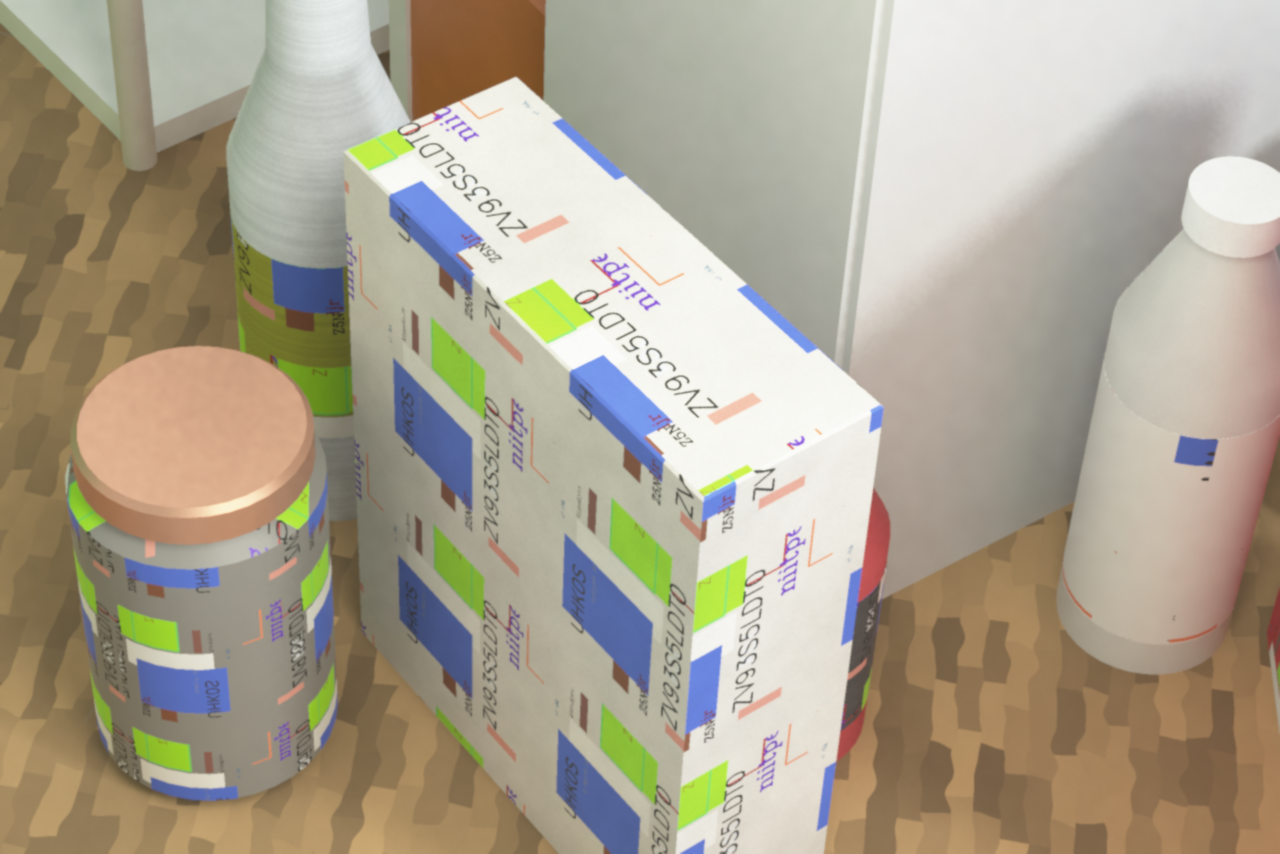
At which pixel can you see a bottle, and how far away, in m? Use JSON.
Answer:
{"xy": [1181, 434], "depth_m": 0.922}

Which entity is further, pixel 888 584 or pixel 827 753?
pixel 888 584

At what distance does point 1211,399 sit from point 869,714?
0.515 ft

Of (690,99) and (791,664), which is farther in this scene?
(690,99)

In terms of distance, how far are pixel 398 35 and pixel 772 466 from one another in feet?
1.304

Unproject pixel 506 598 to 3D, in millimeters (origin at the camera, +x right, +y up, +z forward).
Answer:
(-39, -50, 889)

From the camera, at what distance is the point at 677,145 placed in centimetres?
95.1

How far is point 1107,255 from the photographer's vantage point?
96.7 centimetres

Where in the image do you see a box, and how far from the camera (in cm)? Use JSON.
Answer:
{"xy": [598, 491], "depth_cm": 81.0}

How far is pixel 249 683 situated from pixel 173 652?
27mm

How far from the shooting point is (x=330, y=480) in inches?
40.11

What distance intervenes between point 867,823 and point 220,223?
354 millimetres

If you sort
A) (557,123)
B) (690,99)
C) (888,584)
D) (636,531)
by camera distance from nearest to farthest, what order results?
(636,531) → (557,123) → (690,99) → (888,584)

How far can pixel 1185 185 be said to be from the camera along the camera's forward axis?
3.176ft

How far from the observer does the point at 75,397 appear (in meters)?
1.070

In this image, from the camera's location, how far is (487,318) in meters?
0.822

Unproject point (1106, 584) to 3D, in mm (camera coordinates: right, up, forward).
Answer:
(149, -50, 979)

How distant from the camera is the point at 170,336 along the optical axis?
109.3 centimetres

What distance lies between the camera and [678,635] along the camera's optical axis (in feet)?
2.646
